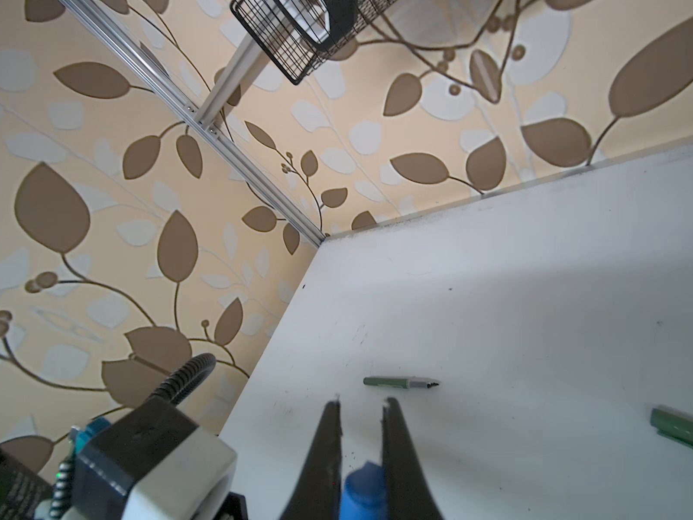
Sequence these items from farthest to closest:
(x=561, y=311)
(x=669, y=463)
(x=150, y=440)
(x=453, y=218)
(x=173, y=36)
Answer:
(x=173, y=36)
(x=453, y=218)
(x=561, y=311)
(x=669, y=463)
(x=150, y=440)

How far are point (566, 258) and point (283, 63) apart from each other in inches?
15.62

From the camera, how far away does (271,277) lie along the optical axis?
830mm

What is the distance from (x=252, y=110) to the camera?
2.085 feet

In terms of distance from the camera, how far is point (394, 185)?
62.2 centimetres

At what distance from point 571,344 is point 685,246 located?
0.465 feet

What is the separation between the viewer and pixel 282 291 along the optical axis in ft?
2.785

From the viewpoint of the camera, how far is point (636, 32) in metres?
0.297

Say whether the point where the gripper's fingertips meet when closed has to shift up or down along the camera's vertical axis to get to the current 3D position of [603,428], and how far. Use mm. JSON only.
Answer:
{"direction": "down", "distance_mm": 86}

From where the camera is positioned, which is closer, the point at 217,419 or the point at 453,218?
the point at 453,218

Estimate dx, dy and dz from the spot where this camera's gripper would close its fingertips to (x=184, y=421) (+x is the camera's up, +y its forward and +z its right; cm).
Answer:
(-1.3, 2.7, -6.9)

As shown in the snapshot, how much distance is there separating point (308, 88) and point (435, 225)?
0.338m

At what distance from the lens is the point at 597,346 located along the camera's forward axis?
0.276 meters

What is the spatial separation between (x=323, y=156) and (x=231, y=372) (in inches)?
21.11

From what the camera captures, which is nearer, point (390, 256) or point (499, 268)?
point (499, 268)

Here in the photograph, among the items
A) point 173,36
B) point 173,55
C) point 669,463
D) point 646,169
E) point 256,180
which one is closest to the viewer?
point 669,463

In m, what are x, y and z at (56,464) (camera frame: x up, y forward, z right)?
(-0.329, 0.534, -0.500)

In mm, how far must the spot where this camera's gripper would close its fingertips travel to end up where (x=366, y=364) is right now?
386

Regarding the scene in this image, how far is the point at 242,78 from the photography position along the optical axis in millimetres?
557

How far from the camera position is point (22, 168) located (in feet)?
1.764

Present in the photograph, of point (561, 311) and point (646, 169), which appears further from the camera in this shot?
point (646, 169)

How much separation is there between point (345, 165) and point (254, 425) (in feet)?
1.723

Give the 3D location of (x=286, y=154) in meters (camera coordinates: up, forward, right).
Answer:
(0.237, 0.697, -0.141)

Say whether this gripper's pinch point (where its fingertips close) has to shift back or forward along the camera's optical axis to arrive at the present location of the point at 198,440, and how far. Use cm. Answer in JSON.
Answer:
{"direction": "forward", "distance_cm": 2.2}

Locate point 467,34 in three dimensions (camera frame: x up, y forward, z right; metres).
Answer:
(0.275, 0.365, 0.158)

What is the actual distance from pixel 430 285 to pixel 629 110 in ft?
1.094

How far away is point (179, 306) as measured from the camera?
67.7 cm
